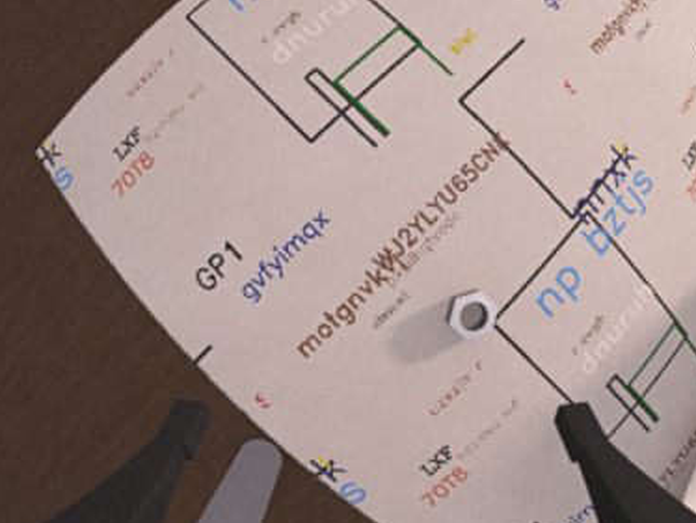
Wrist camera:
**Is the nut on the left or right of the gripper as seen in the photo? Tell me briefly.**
The nut? right.

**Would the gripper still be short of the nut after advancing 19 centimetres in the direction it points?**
No.

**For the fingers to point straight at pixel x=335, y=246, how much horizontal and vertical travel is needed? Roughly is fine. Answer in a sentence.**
I'd say 2 centimetres to the left and 1 centimetre up.

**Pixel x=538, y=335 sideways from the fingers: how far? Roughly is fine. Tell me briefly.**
Roughly 7 centimetres to the right.

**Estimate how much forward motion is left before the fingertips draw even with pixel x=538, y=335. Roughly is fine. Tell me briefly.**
Roughly 8 centimetres ahead of the tips.

